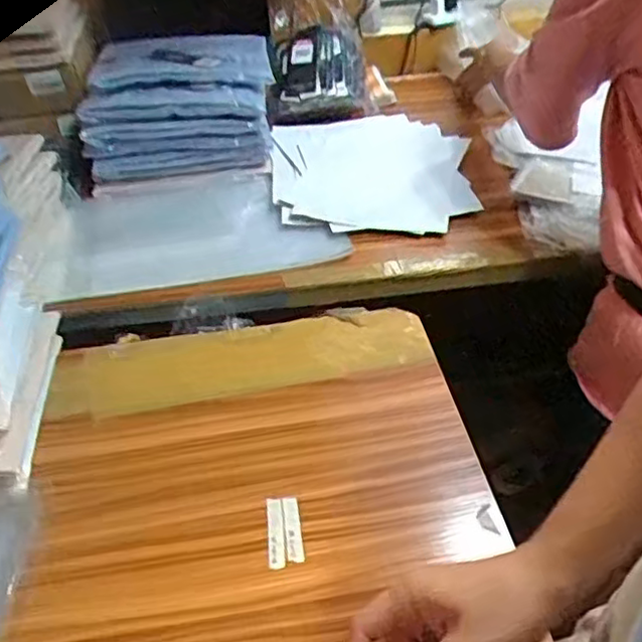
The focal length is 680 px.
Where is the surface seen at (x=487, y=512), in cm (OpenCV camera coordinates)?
(13.6, 15.7, 56.1)

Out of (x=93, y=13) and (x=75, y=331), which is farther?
(x=93, y=13)

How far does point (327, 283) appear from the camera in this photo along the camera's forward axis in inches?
32.27

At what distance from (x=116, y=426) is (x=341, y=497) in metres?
0.23

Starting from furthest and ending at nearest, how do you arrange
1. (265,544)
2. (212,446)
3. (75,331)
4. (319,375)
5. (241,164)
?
(241,164) > (75,331) > (319,375) > (212,446) > (265,544)

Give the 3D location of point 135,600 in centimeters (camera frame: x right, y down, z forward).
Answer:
(-14.0, 21.0, 51.6)

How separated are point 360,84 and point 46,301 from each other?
66.5 centimetres

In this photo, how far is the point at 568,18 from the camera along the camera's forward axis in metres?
0.67

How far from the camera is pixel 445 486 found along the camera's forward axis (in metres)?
0.59

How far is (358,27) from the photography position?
122.4 cm

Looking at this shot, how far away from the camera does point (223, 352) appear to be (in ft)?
2.32

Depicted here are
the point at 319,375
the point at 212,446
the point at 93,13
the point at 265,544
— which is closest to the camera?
the point at 265,544

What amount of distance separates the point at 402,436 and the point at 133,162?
0.55 metres

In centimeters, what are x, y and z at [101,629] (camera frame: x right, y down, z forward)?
(-16.1, 22.6, 50.1)

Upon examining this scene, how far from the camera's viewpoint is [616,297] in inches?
27.34

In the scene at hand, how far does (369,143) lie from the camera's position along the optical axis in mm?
1099

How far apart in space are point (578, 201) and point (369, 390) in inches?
16.17

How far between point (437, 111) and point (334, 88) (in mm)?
180

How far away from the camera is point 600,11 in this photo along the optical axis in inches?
24.69

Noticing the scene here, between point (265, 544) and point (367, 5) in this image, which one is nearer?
point (265, 544)

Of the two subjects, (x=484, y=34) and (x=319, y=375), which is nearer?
(x=319, y=375)

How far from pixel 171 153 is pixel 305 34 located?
367mm

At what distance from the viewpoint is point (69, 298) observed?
79.0cm
